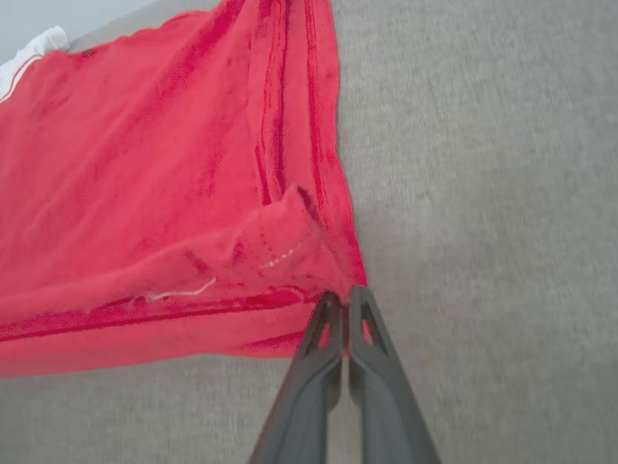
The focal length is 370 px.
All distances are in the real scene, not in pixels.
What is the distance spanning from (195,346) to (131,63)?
21.0 cm

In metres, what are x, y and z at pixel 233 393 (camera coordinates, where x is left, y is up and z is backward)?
(0.034, -0.073, -0.167)

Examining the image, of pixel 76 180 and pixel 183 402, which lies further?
pixel 76 180

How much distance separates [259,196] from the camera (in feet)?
0.606

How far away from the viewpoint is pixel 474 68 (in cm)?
17.8

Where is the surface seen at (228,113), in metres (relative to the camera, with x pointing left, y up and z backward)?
(0.046, 0.067, -0.212)

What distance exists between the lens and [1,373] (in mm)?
221

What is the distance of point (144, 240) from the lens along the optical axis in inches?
8.04

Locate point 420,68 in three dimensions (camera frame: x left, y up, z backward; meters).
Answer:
(-0.060, 0.087, -0.190)

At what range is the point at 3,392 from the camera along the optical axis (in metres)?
0.221

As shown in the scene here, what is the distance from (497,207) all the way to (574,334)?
2.24 inches

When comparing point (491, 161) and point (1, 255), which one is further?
point (1, 255)

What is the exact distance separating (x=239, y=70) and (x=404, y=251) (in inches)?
5.82

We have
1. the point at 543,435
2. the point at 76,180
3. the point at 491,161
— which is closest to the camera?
the point at 543,435

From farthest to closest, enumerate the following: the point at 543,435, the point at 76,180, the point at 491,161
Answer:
the point at 76,180
the point at 491,161
the point at 543,435

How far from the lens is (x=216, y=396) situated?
0.558 ft

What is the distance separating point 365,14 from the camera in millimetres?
221

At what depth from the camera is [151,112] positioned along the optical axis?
0.237m

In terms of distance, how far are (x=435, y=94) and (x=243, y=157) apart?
0.344 feet

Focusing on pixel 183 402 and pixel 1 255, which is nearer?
pixel 183 402

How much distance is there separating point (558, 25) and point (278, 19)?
157 mm

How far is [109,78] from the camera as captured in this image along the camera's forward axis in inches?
10.75

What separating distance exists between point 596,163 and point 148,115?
0.802ft
